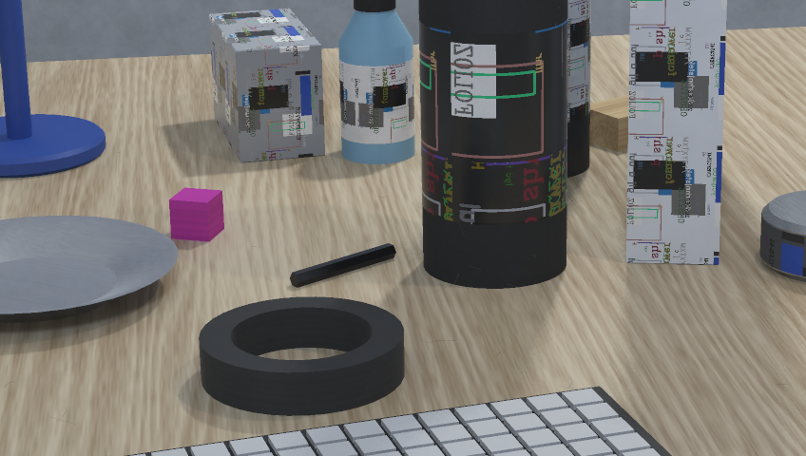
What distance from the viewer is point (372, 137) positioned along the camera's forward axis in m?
1.471

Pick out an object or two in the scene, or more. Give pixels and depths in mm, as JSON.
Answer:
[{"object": "box", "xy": [267, 85], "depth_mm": 1472}, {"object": "cube", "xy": [196, 214], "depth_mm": 1320}]

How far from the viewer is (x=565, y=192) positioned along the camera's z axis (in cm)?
124.5

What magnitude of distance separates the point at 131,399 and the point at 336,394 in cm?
11.1

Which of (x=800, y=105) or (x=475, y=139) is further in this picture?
(x=800, y=105)

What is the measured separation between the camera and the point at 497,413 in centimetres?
102.3

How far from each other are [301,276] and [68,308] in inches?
5.87

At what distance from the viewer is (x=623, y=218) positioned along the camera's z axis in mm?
1353

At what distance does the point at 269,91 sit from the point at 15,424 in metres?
0.470

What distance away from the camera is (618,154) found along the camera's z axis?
1.488 metres

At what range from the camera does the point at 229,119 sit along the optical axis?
59.76 inches

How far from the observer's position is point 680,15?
47.88 inches

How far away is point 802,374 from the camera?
3.611 ft

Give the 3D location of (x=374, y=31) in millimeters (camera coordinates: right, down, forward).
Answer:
(-20, -137, 1452)

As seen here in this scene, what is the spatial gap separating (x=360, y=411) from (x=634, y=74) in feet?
0.967

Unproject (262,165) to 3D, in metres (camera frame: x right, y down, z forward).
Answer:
(-0.100, -0.044, 1.479)

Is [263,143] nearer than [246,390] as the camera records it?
No
